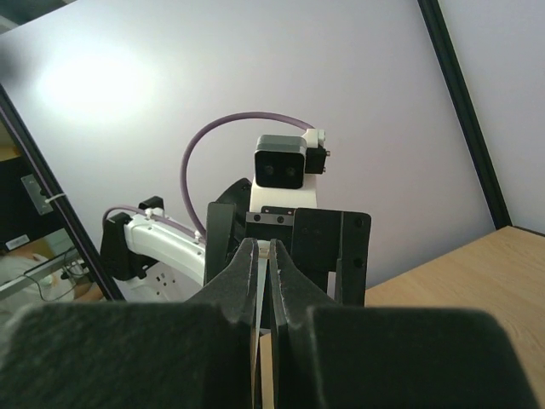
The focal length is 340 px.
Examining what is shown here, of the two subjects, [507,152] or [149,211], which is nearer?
[149,211]

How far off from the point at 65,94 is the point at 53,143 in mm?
124

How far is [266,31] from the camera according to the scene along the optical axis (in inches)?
31.05

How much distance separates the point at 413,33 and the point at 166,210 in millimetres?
756

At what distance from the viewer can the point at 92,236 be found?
33.96 inches

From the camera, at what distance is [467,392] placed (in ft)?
0.094

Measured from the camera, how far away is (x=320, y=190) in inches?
34.70

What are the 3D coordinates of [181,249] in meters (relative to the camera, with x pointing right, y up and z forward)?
(-0.123, -0.057, 0.444)

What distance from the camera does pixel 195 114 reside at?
0.818m

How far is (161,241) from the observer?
46.0 centimetres

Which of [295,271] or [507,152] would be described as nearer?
[295,271]

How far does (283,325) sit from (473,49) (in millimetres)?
924

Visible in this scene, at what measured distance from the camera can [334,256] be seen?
258 millimetres

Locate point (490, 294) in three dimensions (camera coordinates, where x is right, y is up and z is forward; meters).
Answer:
(0.427, -0.174, 0.655)

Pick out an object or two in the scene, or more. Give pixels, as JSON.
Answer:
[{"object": "strap", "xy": [261, 281]}]

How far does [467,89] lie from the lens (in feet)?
2.724

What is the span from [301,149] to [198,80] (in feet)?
2.041

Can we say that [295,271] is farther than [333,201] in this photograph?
No
